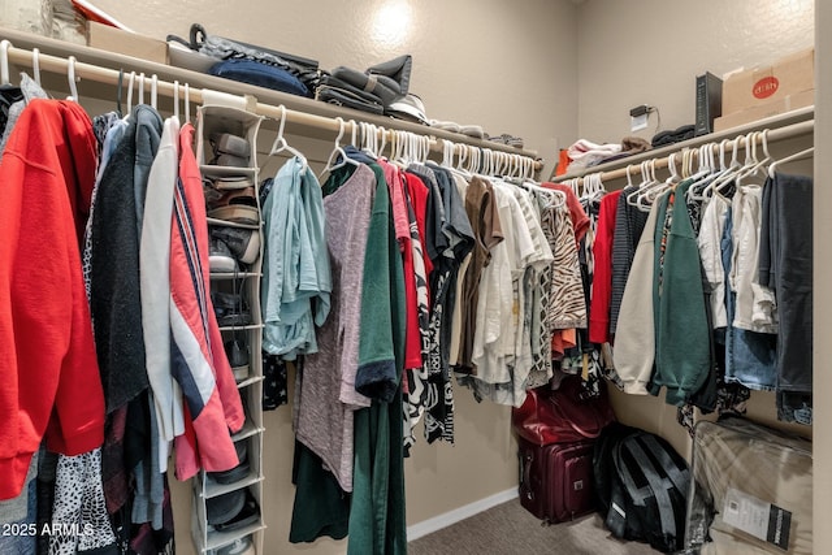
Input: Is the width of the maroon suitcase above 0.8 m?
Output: No
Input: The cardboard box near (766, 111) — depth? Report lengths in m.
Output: About 1.63 m
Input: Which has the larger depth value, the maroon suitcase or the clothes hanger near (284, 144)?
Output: The maroon suitcase
